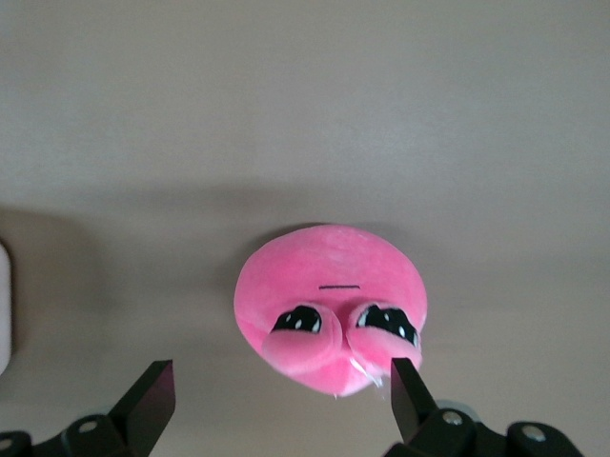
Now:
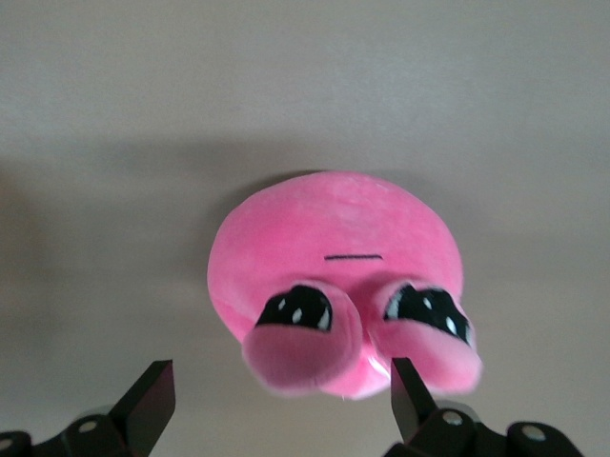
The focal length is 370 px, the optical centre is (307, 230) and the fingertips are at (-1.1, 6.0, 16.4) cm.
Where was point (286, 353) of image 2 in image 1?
[290, 347]
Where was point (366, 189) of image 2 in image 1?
[350, 239]
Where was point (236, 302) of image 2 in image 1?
[256, 320]
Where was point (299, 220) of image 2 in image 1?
[302, 261]
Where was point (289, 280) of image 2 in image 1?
[293, 303]
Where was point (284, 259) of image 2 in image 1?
[290, 288]
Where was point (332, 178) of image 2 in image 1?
[326, 230]
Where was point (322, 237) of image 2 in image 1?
[317, 273]
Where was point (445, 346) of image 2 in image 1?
[395, 344]
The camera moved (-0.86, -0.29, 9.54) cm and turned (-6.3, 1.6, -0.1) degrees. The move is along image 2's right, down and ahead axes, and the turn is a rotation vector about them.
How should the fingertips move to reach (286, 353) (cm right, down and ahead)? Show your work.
In image 1: (290, 347)
Lens distortion: small
Corrected for the turn = (290, 347) rotated by (6.3, -1.6, 0.1) degrees = (280, 304)
Disparity in y = 304 - 353 = -49 px
Pixels from centre = 304 - 230 = 74 px
Depth = (focal length * move down - pixels from centre * move ahead) / disparity = (370 * (-0.29) - 74 * 9.54) / (-49) = (-107.3 - 705.96) / (-49) = -813.26 / (-49) = 16.6 cm
Right of the camera = (x - centre x) * depth / focal length = (286 - 307) * 16.6 / 370 = -0.9 cm
Down from the camera = (y - centre y) * depth / focal length = (353 - 230) * 16.6 / 370 = 5.5 cm
From the fingertips = (right, down, depth) - fingertips = (-0.9, 5.5, 16.6) - (-1.1, 6.0, 16.4) = (0.2, -0.5, 0.2) cm
Between the fingers? yes
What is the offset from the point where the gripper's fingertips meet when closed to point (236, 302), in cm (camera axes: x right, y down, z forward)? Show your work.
In image 1: (256, 320)
Lens distortion: small
Corrected for the turn = (256, 320) rotated by (6.3, -1.6, 0.1) degrees = (246, 278)
Disparity in y = 278 - 302 = -24 px
Pixels from centre = 278 - 230 = 48 px
Depth = (focal length * move down - pixels from centre * move ahead) / disparity = (370 * (-0.29) - 48 * 9.54) / (-24) = (-107.3 - 457.92) / (-24) = -565.22 / (-24) = 23.6 cm
Right of the camera = (x - centre x) * depth / focal length = (236 - 307) * 23.6 / 370 = -4.5 cm
Down from the camera = (y - centre y) * depth / focal length = (302 - 230) * 23.6 / 370 = 4.6 cm
From the fingertips = (right, down, depth) - fingertips = (-4.5, 4.6, 23.6) - (-1.1, 6.0, 16.4) = (-3.4, -1.4, 7.2) cm
Between the fingers? no
